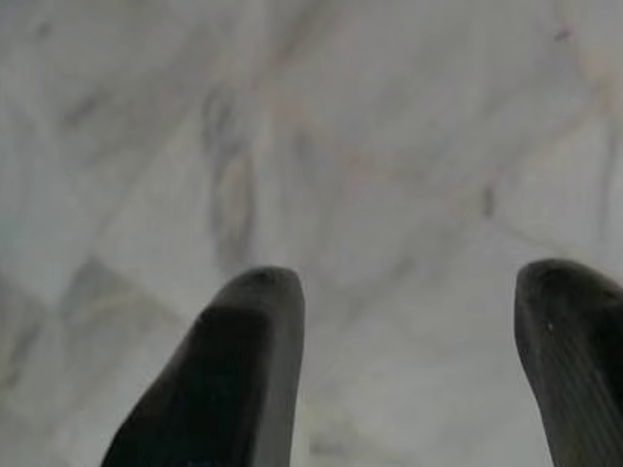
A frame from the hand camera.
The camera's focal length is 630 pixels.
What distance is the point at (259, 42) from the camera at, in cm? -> 88.4 centimetres.
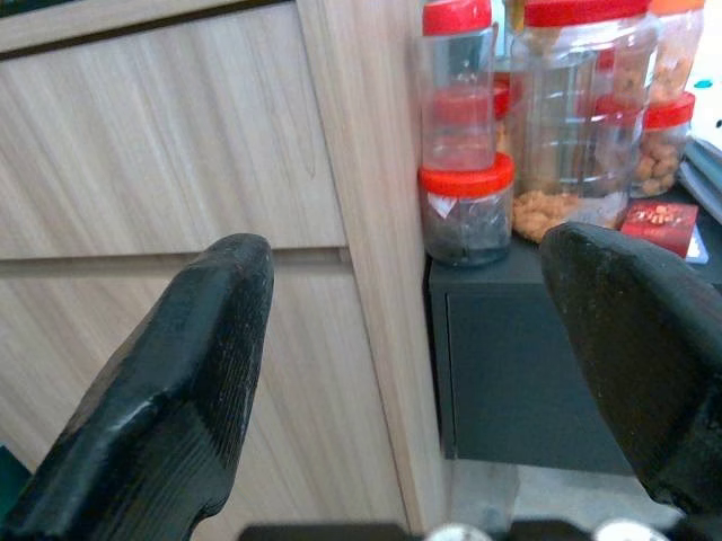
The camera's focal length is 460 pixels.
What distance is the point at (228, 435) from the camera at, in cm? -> 6.8 centimetres.
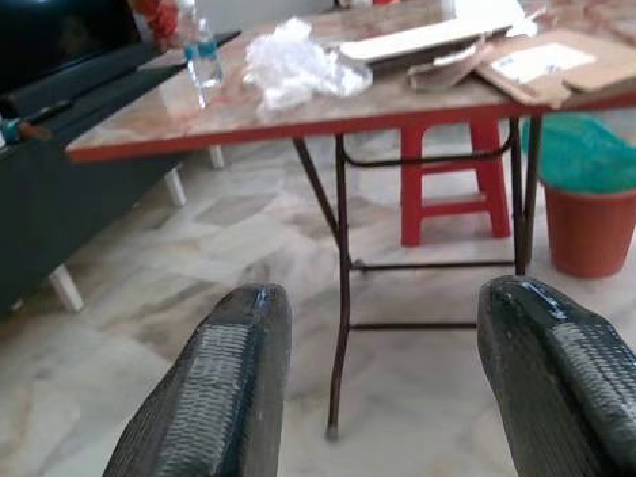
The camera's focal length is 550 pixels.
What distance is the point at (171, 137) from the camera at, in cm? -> 68.0 centimetres.
